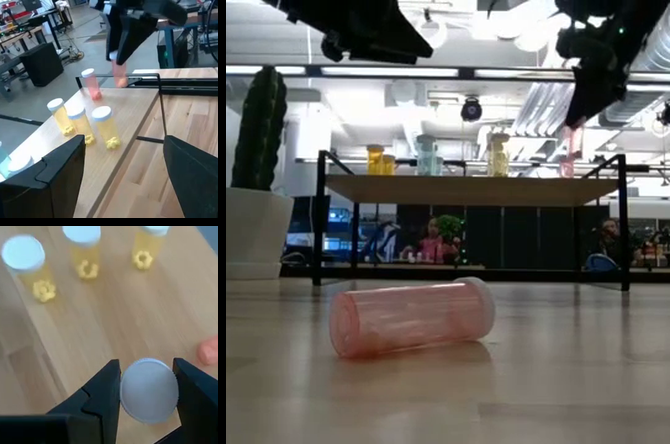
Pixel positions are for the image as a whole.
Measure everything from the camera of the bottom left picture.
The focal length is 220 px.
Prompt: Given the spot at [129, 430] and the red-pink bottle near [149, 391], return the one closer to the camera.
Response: the red-pink bottle near [149, 391]

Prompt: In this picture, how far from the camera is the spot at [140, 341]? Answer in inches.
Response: It's 8 in away.

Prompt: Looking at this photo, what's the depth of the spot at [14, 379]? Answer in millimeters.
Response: Looks like 331 mm.

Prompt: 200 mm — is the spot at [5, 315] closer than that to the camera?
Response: no

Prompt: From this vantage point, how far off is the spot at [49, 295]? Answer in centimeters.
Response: 20 cm, roughly.

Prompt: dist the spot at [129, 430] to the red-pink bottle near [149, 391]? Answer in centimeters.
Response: Straight line: 11 cm.

